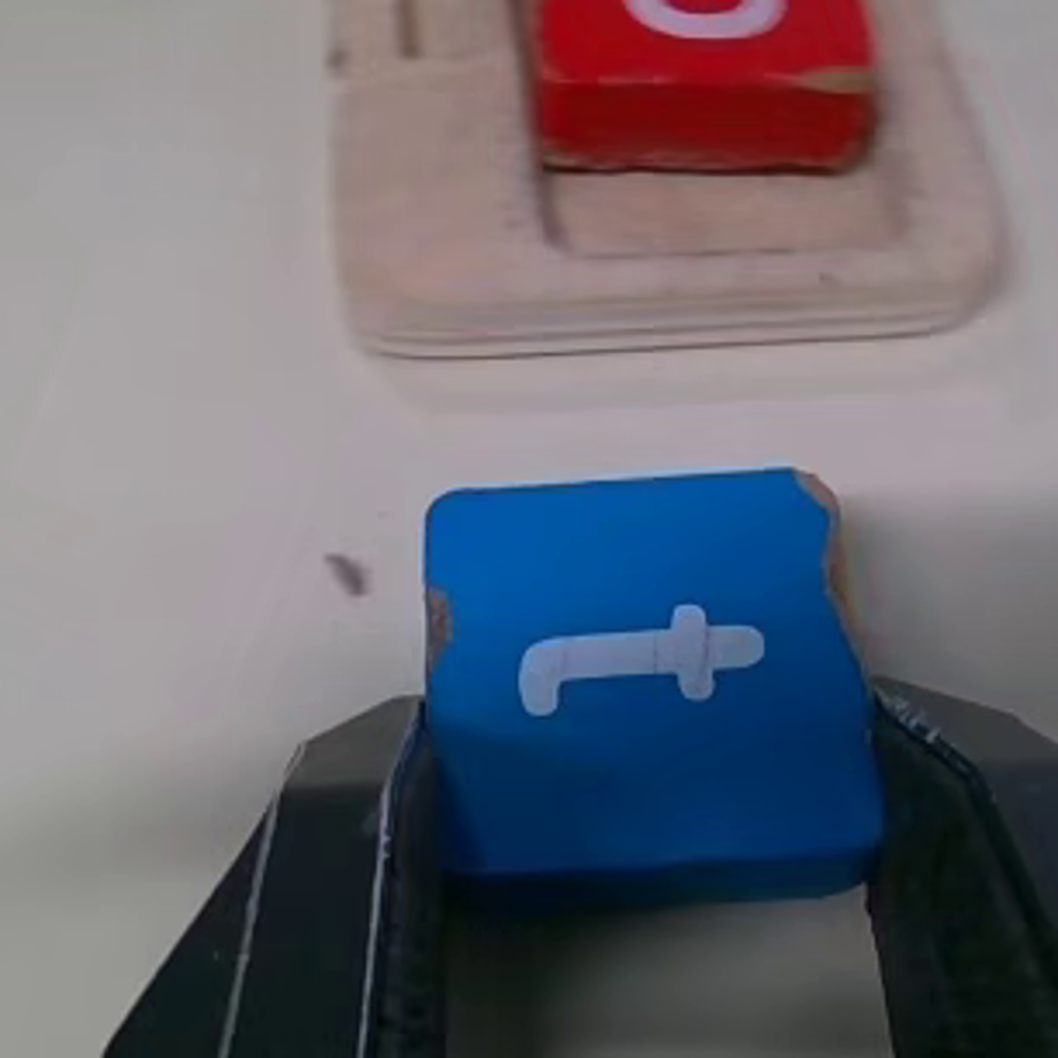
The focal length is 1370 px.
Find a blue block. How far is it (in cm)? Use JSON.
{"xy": [648, 682], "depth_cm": 9.5}
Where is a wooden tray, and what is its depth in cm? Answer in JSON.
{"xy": [478, 250], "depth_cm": 12.3}
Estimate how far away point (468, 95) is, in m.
0.131
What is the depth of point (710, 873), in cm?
9.3
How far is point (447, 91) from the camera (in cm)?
13.1
